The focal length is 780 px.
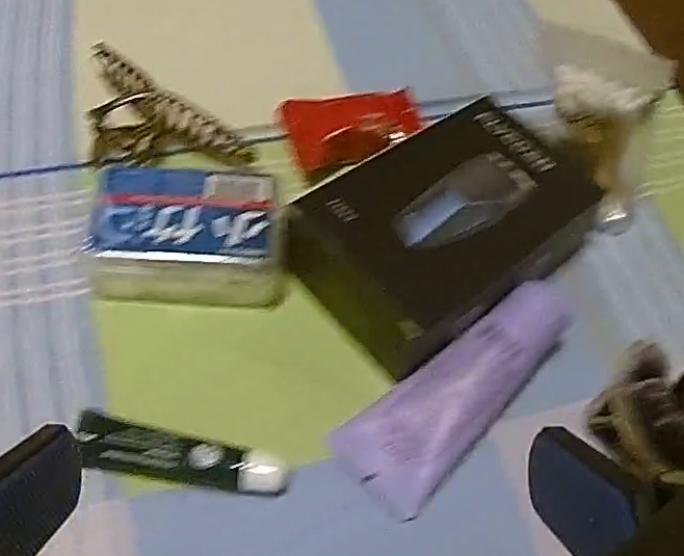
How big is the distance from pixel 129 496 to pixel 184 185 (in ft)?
0.44

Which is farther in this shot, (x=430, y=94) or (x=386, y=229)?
(x=430, y=94)

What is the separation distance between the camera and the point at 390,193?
324 millimetres

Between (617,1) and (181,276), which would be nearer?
(181,276)

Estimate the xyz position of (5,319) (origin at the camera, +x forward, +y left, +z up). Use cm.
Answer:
(31.6, 14.6, -1.9)

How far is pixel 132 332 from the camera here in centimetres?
32.1

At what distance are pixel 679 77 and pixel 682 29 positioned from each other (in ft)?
0.10

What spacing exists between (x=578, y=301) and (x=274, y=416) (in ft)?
0.51

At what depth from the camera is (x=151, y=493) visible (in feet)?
0.93

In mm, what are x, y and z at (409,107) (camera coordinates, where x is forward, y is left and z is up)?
(398, -35, 89)

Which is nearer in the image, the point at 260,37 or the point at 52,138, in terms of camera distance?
the point at 52,138

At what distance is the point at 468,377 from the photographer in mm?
303

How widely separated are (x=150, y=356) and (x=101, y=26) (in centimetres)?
22.0

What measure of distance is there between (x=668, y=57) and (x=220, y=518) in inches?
15.35

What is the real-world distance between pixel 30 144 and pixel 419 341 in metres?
0.23

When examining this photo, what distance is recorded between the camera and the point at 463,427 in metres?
0.30

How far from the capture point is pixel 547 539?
0.949ft

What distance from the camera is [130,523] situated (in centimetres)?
27.4

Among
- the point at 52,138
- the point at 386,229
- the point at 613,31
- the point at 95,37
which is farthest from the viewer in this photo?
the point at 613,31

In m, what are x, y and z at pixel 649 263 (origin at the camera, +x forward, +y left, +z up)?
(0.376, -0.158, 0.007)

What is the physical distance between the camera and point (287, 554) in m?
0.28

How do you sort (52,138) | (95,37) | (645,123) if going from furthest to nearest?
(95,37)
(52,138)
(645,123)

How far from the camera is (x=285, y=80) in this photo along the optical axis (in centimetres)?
41.7
